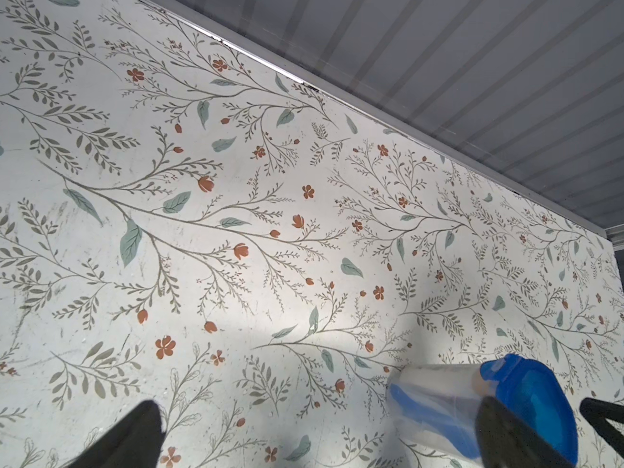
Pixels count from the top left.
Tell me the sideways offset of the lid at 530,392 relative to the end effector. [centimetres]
16.0 centimetres to the right, approximately.
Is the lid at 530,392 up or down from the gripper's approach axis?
The gripper should go down.
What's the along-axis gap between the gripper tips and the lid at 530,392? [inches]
Around 3.9 inches to go.
